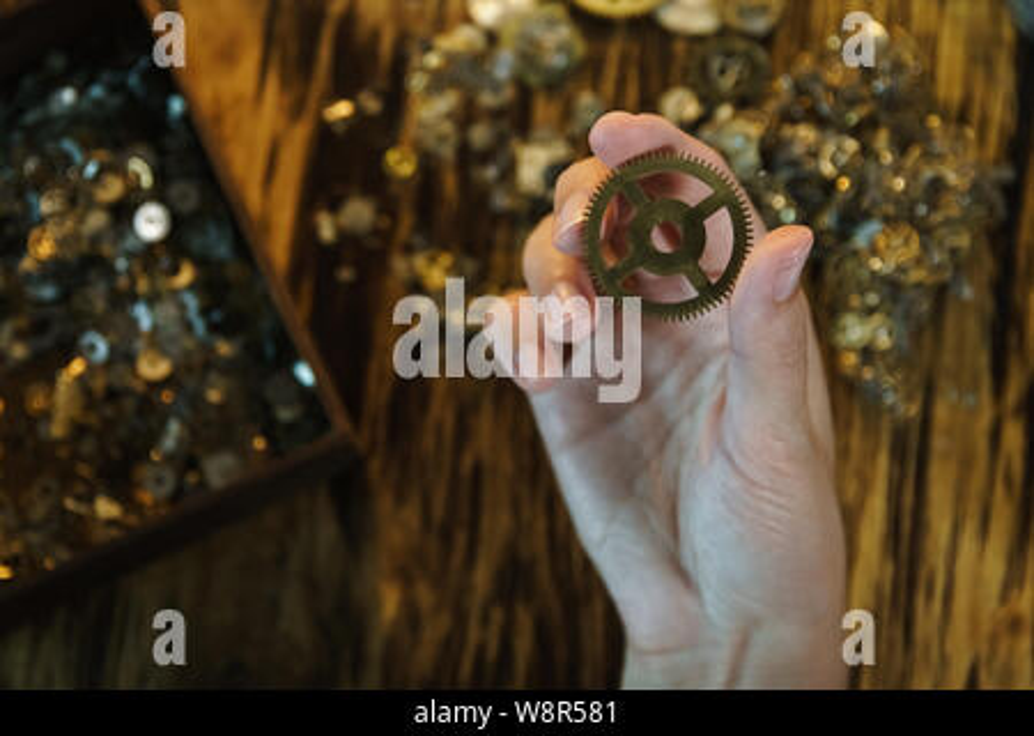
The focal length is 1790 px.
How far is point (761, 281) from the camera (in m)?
0.509
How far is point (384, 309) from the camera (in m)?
0.689
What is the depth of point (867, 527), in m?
0.671
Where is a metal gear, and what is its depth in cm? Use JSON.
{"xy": [674, 217], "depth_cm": 54.3}
